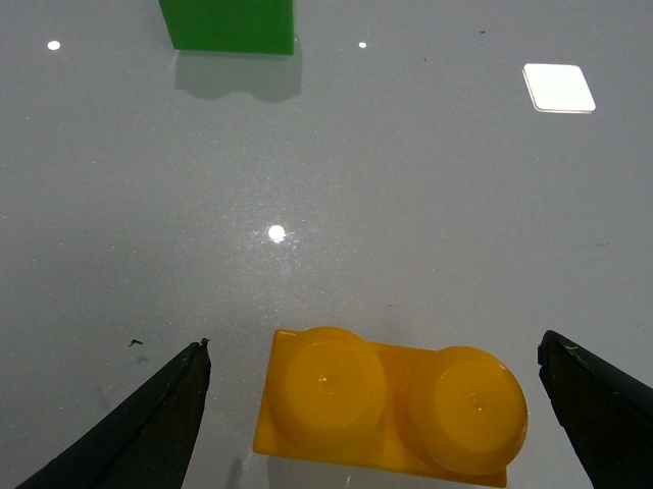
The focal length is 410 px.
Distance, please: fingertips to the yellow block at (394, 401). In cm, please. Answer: 1.7 centimetres
